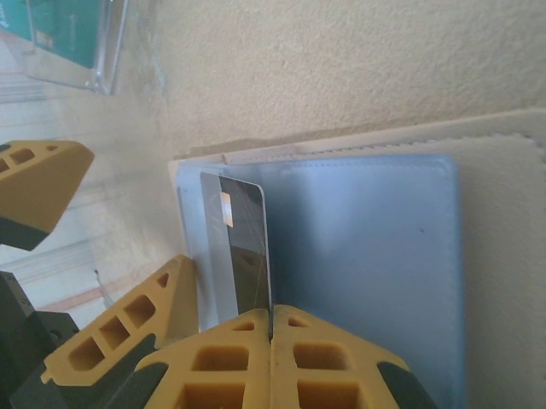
- The spot at (262, 244): more than 2.9 inches from the lens or not? Return a boolean.
- True
- Please report the distance between the lens and the spot at (164, 77). Answer in inches.
- 6.2 inches from the camera.
- Which has the lower depth value, the spot at (414, 181) or the spot at (93, 388)?
- That would be the spot at (414, 181).
- Find the depth of the spot at (140, 258). Answer in inches.
- Roughly 12.1 inches.
- What distance separates the spot at (501, 331) from the camera in inches?
- I'd say 2.5 inches.
